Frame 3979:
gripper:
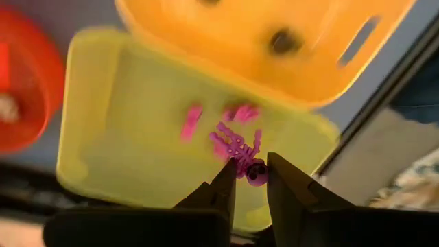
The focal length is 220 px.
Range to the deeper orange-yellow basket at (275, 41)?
approximately 7.0 inches
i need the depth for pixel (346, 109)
approximately 9.0 inches
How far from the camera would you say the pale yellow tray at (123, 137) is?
approximately 9.0 inches
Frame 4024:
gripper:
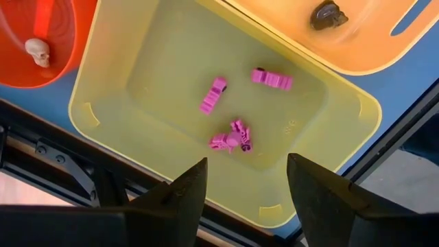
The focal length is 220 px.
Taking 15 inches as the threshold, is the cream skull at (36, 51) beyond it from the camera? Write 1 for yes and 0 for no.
0
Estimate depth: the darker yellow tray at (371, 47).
approximately 5.9 inches
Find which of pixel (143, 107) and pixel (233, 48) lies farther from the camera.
pixel (143, 107)
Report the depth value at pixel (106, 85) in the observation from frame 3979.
approximately 7.6 inches
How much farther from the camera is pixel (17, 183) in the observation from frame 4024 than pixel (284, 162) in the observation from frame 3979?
6.5 inches
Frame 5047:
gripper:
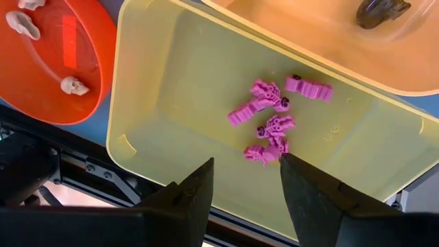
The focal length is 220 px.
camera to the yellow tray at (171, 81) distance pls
approximately 7.8 inches
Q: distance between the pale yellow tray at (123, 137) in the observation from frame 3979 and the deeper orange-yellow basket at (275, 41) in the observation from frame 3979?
approximately 6.8 inches
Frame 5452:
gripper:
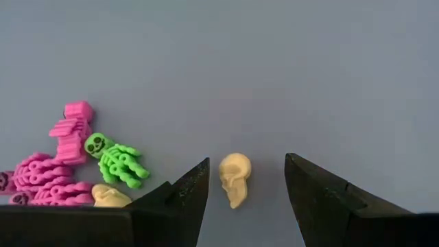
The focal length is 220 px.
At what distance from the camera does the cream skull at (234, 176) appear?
approximately 4.1 inches
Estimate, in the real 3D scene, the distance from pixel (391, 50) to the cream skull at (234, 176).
approximately 4.9 inches
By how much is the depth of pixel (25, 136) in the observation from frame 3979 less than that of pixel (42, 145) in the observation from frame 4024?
1.4 inches
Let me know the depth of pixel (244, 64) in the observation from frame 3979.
approximately 7.3 inches
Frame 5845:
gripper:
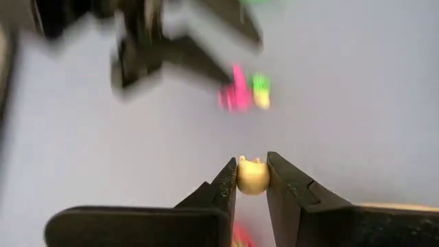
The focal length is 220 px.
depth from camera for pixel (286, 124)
approximately 11.8 inches
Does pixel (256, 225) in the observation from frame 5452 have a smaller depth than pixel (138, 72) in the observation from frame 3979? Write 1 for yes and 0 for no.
1
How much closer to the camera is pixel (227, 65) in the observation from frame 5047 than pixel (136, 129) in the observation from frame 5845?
6.4 inches
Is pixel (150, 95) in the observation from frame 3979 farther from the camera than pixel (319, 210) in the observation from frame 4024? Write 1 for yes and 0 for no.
1
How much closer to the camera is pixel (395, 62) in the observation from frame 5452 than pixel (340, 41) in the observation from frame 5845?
7.0 inches
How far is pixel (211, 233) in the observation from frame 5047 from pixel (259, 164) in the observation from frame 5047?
approximately 4.6 inches
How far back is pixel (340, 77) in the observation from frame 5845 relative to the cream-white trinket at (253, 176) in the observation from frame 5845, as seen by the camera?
approximately 8.1 inches
